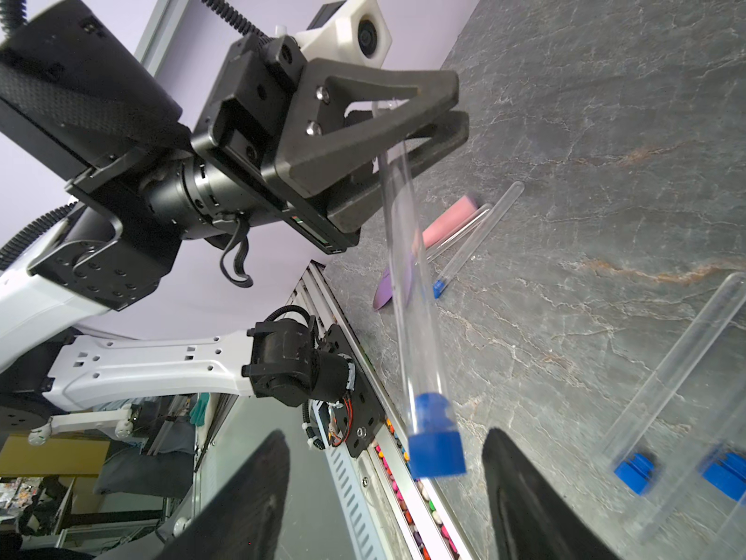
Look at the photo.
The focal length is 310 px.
Input: In which direction and by how much should the end effector translate sideways to align with the test tube seen at [668, 376]? No need to be exact. Answer in a sentence.
Output: Seen from the wrist camera, the test tube seen at [668, 376] is offset from the fingertips by 0.19 metres to the right.
Input: tcp to the test tube seen at [668, 376] along the approach axis, how far
No need to be exact. Answer in a sentence.
Output: Depth-wise, along the approach, the test tube seen at [668, 376] lies in front of the fingers by 0.10 metres.
